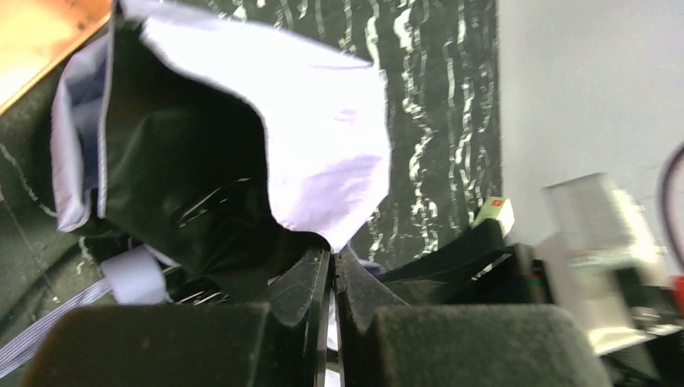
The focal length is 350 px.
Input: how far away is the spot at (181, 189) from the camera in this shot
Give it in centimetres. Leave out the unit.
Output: 16.4
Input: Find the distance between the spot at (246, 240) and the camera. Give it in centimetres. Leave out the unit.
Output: 18.1
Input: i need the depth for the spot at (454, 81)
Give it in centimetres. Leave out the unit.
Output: 45.0
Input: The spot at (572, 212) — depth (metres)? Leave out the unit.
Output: 0.143
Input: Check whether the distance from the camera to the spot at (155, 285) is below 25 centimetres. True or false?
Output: true
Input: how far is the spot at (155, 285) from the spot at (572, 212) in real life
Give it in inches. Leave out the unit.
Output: 8.1
